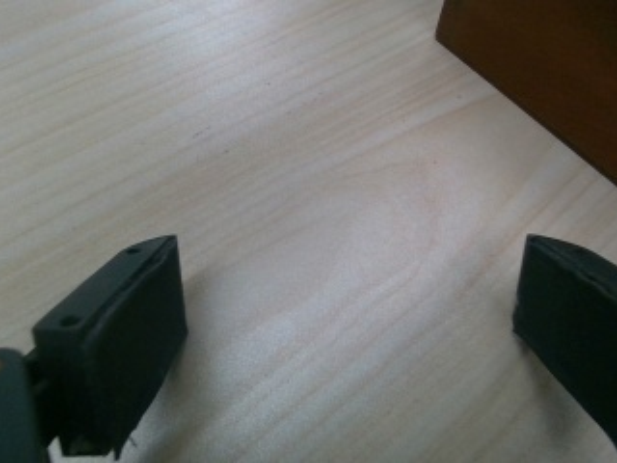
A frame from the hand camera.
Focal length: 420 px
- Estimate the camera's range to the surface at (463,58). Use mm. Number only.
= 144
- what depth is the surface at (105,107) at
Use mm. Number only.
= 138
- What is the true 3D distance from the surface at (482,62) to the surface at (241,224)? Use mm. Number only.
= 96
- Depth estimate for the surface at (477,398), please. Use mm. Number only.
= 96
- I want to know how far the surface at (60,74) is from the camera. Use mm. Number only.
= 145
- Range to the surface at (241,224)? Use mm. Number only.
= 117
